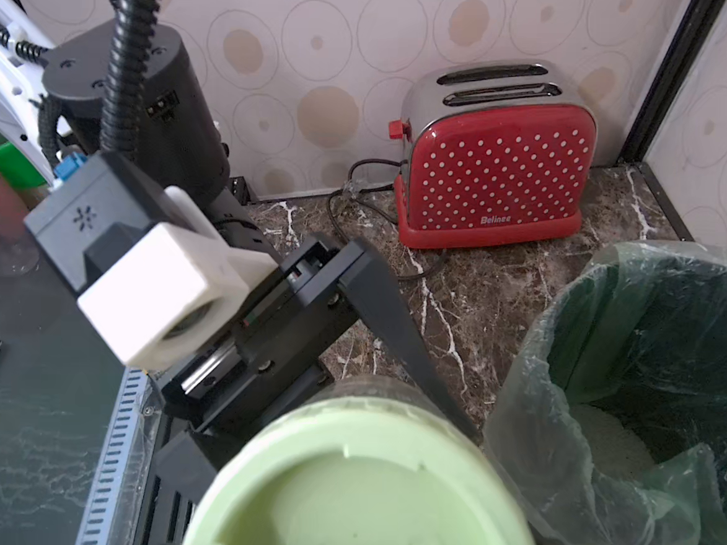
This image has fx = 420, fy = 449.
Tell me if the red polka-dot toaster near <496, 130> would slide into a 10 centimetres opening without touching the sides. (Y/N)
N
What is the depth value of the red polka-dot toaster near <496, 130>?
52.1 centimetres
